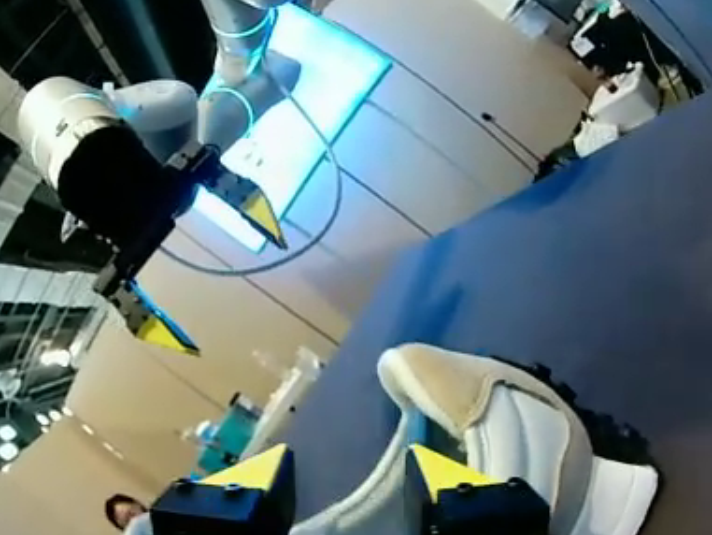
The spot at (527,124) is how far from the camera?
Measured from the camera, the spot at (527,124) is 228.9 cm away.
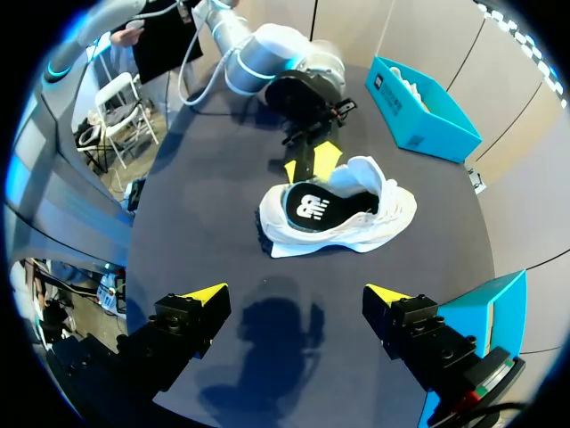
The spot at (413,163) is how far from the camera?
Measured from the camera, the spot at (413,163) is 41.5 cm away.
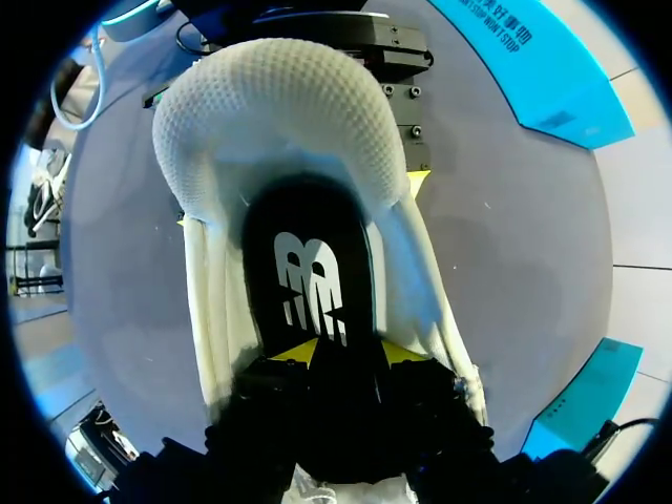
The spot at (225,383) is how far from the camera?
Measured from the camera, the spot at (225,383) is 6.3 cm away.
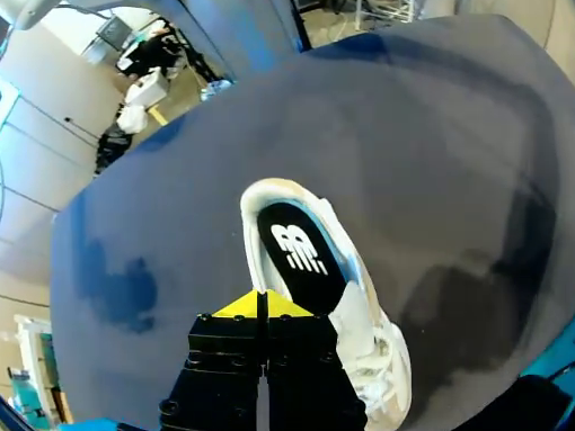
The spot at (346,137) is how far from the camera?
Measured from the camera, the spot at (346,137) is 30.9 cm away.
